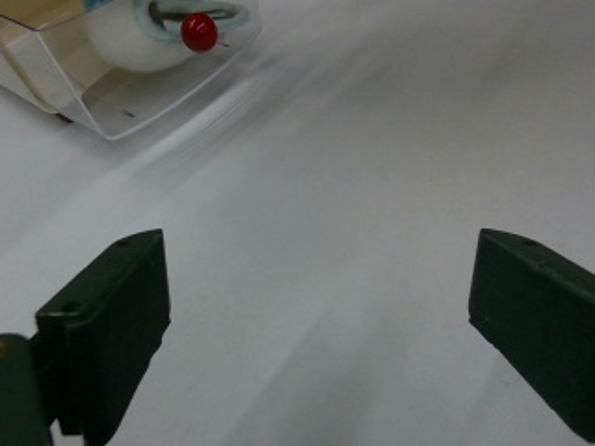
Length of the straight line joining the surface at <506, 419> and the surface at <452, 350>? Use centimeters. ~2.5 cm
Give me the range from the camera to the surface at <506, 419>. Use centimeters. The depth is 12.6 cm.
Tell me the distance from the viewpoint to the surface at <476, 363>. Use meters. Roughly 0.137 m.
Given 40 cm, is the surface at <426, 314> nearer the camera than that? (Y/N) Y
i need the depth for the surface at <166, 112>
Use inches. I'd say 9.8 in.
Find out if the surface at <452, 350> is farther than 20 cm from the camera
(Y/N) N
